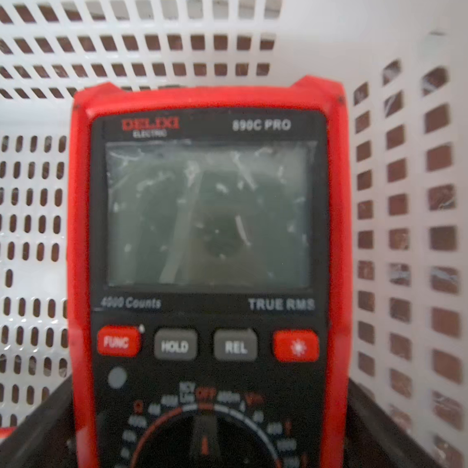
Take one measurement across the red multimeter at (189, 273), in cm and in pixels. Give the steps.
Real size ≈ 7.4 cm
Edges: (68, 274), (351, 272)
Size in pixels = √((351 - 68)² + (274 - 272)²) = 283 px
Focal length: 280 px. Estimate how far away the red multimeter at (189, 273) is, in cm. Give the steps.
Distance from the camera = focal length · real size / size in pixels = 280 · 7.4 / 283 = 7.3 cm
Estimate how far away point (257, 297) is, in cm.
7.2
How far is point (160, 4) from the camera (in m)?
0.099
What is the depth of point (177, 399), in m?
0.072
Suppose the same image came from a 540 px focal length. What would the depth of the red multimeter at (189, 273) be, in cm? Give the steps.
Distance from the camera = focal length · real size / size in pixels = 540 · 7.4 / 283 = 14.1 cm
